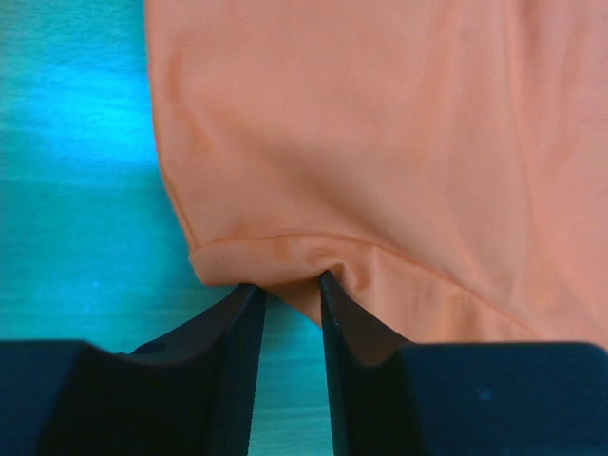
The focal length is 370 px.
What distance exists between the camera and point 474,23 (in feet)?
0.494

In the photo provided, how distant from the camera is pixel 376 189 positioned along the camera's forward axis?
0.152 metres

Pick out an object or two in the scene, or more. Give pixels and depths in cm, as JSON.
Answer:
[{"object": "orange shirt", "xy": [380, 142], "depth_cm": 15.1}, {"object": "table", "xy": [85, 190], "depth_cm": 13.3}]

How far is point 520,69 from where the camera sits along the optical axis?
0.535 feet

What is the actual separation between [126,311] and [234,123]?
83 mm

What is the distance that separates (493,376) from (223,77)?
0.132 m

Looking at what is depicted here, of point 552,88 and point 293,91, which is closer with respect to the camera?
point 293,91

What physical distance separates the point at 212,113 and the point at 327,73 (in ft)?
0.153

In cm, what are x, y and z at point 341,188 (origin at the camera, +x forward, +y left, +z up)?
(14.9, -1.4, 1.8)

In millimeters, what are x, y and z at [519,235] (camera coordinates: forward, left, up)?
(171, -98, -1)

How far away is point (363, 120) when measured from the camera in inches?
5.86

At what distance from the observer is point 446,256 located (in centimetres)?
16.5

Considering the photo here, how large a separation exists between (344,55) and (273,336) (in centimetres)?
11.8

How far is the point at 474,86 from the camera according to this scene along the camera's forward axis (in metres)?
0.156

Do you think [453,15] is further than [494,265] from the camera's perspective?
No

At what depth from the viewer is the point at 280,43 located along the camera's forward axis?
137 millimetres

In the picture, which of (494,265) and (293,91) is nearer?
(293,91)

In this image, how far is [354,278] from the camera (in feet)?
0.510
